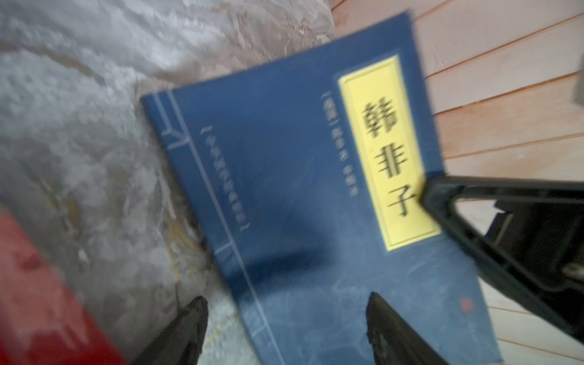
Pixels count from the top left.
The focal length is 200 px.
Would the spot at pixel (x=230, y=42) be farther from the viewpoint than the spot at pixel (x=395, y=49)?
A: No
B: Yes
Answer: B
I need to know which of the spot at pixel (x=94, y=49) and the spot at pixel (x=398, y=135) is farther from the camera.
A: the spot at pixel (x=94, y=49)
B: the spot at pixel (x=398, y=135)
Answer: B
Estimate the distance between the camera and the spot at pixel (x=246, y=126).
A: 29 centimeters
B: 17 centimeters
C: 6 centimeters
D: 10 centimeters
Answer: D
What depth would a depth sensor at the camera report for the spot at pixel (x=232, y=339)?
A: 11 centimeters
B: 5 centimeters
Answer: A
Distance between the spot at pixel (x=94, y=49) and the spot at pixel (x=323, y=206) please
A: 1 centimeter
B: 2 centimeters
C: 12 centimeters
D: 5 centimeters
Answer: C
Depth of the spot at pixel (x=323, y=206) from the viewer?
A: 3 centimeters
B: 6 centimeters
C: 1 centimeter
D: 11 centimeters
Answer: D
